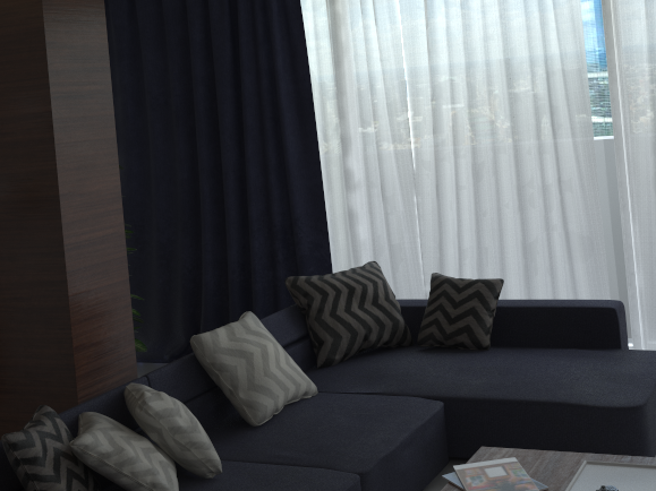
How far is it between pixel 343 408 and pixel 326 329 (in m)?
0.79

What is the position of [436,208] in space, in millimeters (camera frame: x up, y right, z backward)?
(217, 647, -5965)

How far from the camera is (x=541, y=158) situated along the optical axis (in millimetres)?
5598

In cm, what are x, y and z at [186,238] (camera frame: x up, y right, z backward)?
(6, -93, -675)

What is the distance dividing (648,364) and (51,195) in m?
2.97

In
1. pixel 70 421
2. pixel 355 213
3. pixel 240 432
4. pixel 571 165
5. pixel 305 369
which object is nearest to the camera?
pixel 70 421

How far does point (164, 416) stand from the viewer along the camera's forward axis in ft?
12.2

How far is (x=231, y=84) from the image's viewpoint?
6404 millimetres

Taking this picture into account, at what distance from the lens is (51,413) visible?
3.61m

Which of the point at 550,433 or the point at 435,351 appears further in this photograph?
the point at 435,351

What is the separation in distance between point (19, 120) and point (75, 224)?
1.94ft

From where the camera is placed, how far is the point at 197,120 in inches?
257

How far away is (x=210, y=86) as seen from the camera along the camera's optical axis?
653cm

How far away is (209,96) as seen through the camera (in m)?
6.53

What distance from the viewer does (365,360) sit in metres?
5.14

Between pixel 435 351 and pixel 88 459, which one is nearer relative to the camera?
pixel 88 459

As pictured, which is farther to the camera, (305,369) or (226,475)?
(305,369)

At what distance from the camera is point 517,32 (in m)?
5.57

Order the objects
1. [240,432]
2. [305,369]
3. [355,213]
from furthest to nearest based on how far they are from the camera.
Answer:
1. [355,213]
2. [305,369]
3. [240,432]

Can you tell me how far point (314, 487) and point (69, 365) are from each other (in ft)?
6.55

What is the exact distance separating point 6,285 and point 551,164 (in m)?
2.98

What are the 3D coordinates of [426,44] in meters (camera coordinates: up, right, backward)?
(1.19, 0.58, -5.86)

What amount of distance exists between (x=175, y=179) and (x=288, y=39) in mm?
1261
